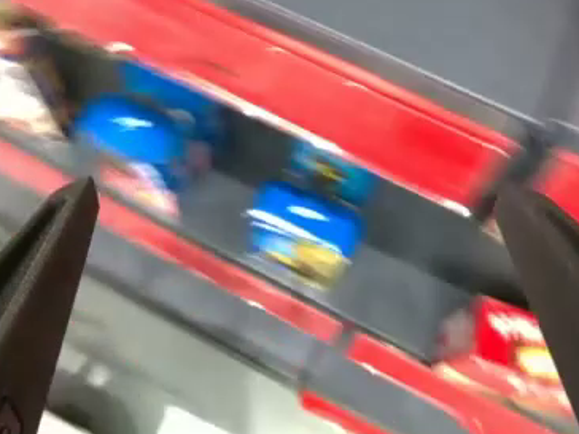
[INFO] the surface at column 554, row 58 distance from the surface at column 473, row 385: 343 mm
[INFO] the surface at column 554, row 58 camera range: 204 mm
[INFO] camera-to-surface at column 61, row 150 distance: 518 mm
